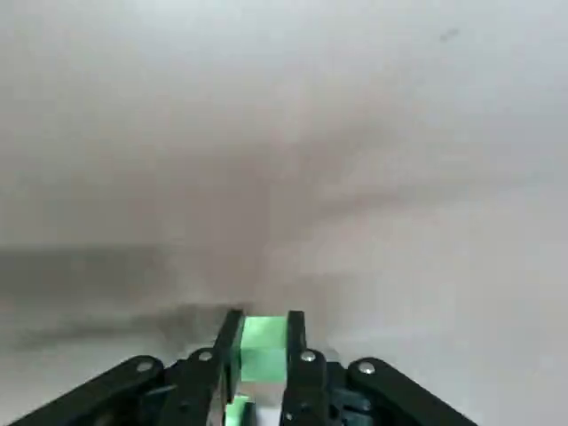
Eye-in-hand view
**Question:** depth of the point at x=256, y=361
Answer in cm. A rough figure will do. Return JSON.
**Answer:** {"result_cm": 14}

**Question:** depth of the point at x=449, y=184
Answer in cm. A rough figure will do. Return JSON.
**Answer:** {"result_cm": 16}

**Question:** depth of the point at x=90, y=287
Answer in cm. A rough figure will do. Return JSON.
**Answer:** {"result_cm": 18}

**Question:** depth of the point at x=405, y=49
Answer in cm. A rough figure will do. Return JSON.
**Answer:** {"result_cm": 15}

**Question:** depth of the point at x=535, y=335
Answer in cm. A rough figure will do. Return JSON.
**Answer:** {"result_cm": 19}

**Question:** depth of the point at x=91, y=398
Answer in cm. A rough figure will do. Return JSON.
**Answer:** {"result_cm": 9}

